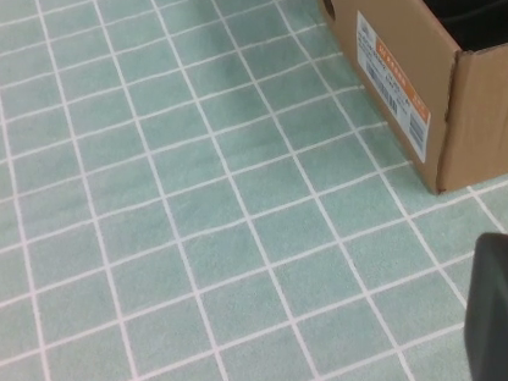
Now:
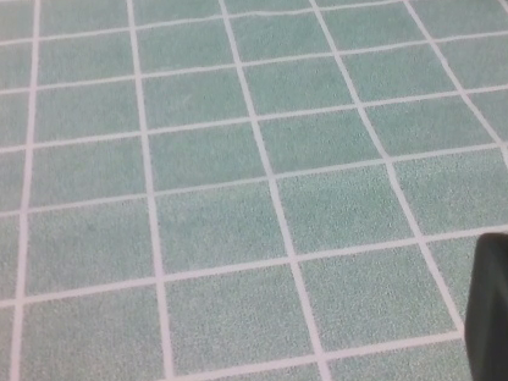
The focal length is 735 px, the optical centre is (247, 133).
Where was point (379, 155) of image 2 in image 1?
[312, 375]
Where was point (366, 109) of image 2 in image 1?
[298, 324]
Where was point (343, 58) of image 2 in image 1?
[275, 270]
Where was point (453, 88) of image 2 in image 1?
[360, 291]
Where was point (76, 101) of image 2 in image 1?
[78, 357]
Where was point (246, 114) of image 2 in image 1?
[209, 346]
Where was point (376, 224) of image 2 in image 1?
out of view
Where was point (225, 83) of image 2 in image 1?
[189, 315]
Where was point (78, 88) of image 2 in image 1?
[77, 341]
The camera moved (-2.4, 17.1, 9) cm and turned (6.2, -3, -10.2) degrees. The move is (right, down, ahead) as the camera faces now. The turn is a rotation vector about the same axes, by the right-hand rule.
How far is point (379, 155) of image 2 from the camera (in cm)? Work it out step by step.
Match in image 1: (312, 375)
Lens distortion: small
With the camera's turn undone = (312, 375) rotated by (-6.2, 3, 10.2) degrees = (301, 480)
Parallax in y = 480 - 155 = 325 px
Pixels from centre = 480 - 133 = 347 px
Depth = (focal length · move down - pixels from centre · move ahead) / parallax = (735 · 17.1 - 347 · 9) / 325 = (12568.5 - 3123) / 325 = 9445.5 / 325 = 29.1 cm
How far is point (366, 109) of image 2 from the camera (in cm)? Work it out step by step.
Match in image 1: (298, 324)
Lens distortion: small
With the camera's turn undone = (298, 324) rotated by (-6.2, 3, 10.2) degrees = (296, 422)
Parallax in y = 422 - 109 = 313 px
Pixels from centre = 422 - 133 = 289 px
Depth = (focal length · move down - pixels from centre · move ahead) / parallax = (735 · 17.1 - 289 · 9) / 313 = (12568.5 - 2601) / 313 = 9967.5 / 313 = 31.8 cm
